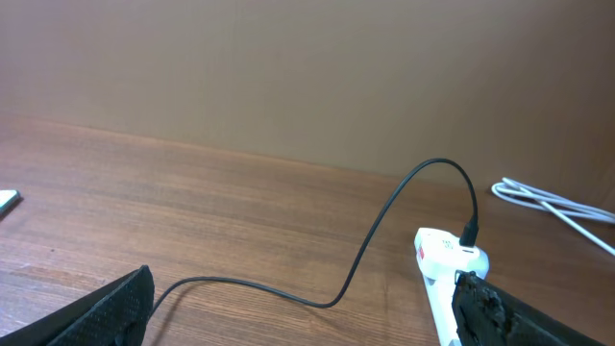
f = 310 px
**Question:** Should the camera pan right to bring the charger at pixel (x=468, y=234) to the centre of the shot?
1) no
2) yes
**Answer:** 2) yes

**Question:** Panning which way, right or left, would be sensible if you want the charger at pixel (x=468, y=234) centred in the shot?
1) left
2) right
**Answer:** 2) right

